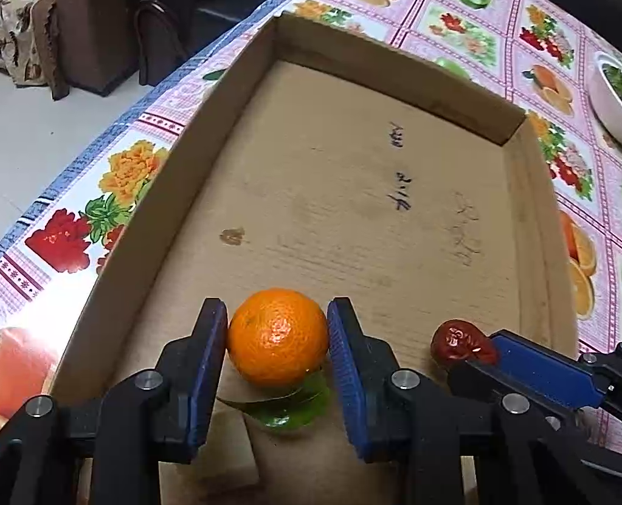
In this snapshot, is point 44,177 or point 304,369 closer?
point 304,369

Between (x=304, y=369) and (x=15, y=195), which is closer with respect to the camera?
(x=304, y=369)

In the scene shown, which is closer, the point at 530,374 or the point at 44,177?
the point at 530,374

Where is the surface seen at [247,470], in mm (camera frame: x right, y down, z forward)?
(-19, 71, 106)

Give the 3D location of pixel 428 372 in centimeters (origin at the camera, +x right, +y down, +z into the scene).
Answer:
(5.5, 5.6, 16.1)

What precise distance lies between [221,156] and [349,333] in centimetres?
13.2

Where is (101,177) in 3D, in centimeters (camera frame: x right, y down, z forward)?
(-11.1, -3.8, 17.5)

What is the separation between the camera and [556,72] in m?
0.36

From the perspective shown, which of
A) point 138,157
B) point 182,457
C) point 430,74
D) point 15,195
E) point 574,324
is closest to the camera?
point 182,457

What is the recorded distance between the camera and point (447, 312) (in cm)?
18.0

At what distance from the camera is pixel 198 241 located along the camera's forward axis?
0.553 feet

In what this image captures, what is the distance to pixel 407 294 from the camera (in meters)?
0.18

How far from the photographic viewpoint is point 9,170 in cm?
98.2

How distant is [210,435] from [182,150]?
0.383 ft

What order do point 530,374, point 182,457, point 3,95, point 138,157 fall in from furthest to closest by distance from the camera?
point 3,95 → point 138,157 → point 530,374 → point 182,457

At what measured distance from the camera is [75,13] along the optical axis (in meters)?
0.86

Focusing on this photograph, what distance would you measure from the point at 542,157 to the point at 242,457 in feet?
0.80

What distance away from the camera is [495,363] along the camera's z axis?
5.52 inches

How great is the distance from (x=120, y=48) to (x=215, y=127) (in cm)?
129.9

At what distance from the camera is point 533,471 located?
53 millimetres

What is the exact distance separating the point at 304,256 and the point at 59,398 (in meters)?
0.12

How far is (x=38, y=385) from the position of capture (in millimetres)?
120

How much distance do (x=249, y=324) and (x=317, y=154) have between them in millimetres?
127
